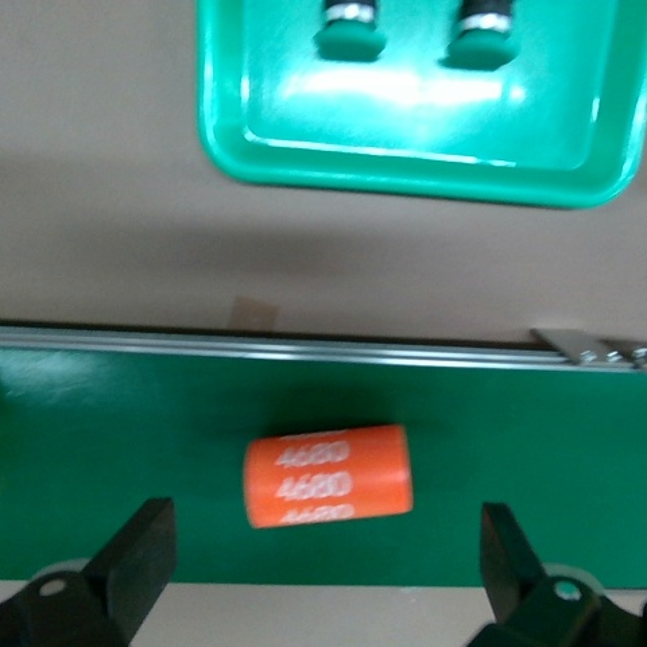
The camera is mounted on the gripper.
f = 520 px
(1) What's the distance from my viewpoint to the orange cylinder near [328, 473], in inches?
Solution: About 10.0 in.
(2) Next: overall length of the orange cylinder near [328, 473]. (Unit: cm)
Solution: About 8.2 cm.
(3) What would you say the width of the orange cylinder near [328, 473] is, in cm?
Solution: About 4.4 cm.
